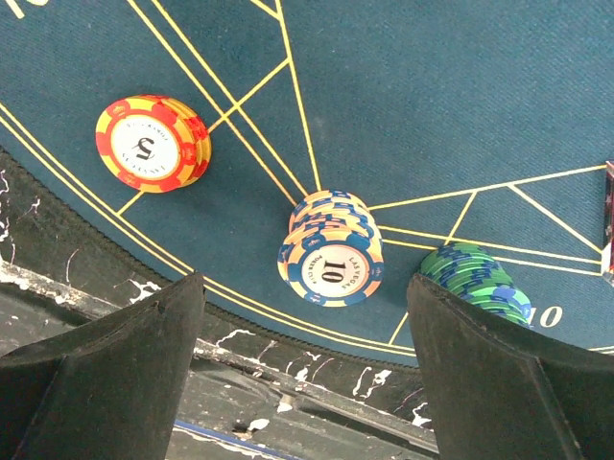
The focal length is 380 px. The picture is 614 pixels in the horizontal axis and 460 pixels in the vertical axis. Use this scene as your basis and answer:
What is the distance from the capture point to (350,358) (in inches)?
9.30

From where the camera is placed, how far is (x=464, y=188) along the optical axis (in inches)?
6.75

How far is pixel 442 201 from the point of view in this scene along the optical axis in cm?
17.6

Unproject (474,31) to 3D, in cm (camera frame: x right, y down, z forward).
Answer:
(6.1, -7.4, 13.7)

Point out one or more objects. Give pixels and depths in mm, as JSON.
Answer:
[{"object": "mat", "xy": [432, 96], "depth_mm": 149}]

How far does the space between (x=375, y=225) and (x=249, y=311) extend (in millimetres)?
93

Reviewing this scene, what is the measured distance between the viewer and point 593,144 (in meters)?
0.160

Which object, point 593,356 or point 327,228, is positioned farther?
point 327,228

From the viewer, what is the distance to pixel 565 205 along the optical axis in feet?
0.578

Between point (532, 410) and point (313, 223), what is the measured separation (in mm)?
102

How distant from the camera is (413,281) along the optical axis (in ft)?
0.472

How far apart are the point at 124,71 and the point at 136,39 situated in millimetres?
13

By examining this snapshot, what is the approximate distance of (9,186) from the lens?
17.8 centimetres

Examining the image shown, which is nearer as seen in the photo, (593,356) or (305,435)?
(593,356)

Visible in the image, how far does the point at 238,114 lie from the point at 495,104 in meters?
0.105

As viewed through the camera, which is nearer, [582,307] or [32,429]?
[32,429]

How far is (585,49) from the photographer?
139 millimetres

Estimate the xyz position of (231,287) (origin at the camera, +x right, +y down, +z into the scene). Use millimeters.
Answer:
(-41, 30, 206)
